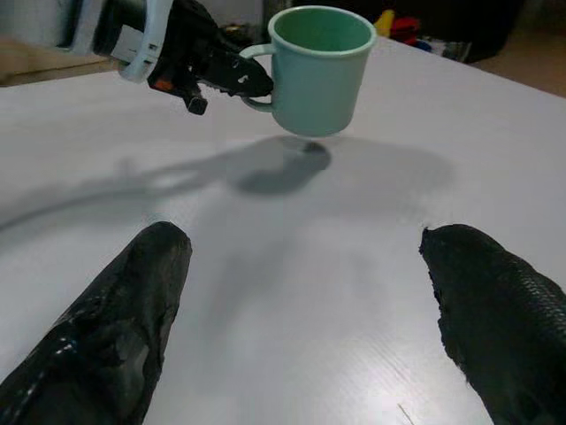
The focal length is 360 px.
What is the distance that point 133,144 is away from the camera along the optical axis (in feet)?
1.113

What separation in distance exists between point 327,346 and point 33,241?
0.215 meters

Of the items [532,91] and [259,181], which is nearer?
[259,181]

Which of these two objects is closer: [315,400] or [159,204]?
[315,400]

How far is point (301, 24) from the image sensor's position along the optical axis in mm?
290

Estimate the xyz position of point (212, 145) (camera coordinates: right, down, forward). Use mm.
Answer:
(-68, -61, 342)

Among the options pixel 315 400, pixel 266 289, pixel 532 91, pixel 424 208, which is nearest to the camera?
pixel 315 400

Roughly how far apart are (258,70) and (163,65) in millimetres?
70

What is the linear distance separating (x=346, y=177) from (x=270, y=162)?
0.229 feet

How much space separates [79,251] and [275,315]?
0.474 ft

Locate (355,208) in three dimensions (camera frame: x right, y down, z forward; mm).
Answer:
(58, -1, 285)

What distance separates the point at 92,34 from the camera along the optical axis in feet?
0.664

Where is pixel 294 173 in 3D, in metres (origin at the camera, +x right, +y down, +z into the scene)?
(0.009, -0.032, 0.317)

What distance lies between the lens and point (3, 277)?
0.751 ft

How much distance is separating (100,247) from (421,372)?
220mm

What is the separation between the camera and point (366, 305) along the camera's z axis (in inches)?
8.90

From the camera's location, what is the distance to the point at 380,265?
0.810ft

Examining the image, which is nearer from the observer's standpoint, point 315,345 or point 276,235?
point 315,345

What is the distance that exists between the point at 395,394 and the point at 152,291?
0.164m

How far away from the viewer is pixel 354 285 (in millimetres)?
235

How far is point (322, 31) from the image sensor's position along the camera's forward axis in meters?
0.297

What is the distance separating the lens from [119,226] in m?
0.265

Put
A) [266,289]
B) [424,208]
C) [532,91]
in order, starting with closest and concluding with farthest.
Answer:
1. [266,289]
2. [424,208]
3. [532,91]
